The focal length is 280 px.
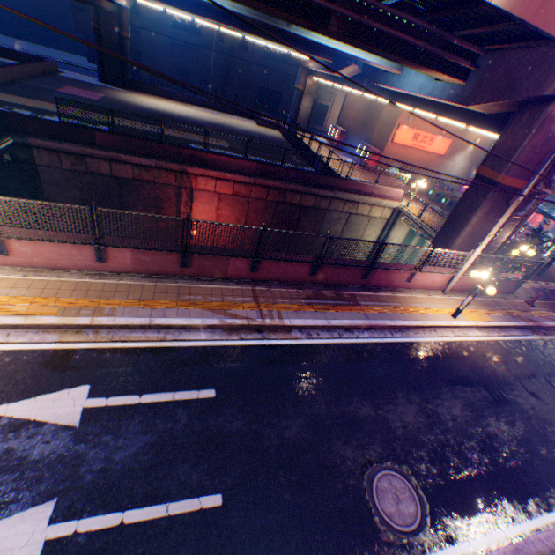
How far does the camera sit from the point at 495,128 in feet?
42.7

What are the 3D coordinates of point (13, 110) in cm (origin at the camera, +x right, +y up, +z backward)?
(-1622, 1027, -1724)

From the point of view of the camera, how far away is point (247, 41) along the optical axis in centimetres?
4055

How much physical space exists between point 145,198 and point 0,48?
27262mm

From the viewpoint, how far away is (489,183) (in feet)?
40.6

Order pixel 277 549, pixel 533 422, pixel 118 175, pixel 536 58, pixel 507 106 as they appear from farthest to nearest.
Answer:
1. pixel 118 175
2. pixel 507 106
3. pixel 536 58
4. pixel 533 422
5. pixel 277 549

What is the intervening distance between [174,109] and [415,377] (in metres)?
32.7

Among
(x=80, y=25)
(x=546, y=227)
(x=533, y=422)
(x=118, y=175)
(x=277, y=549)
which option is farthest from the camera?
(x=546, y=227)

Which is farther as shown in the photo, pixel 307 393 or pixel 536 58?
pixel 536 58

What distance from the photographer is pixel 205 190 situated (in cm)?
1842

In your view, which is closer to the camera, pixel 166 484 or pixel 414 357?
pixel 166 484

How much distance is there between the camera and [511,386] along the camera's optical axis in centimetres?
967

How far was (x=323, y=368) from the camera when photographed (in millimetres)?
8225

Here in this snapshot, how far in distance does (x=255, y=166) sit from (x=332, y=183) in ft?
18.9

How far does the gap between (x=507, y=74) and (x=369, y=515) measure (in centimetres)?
1587

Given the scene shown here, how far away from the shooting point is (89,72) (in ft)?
117

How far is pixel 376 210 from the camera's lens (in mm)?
22491

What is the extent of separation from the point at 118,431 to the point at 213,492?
2.25m

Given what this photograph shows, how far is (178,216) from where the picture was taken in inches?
753

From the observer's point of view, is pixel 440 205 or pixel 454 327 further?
pixel 440 205

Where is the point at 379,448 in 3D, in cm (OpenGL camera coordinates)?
(243, -409, -676)

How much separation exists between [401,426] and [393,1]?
45.9 feet

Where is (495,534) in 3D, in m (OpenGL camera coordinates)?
(4.58, -5.39, -5.96)
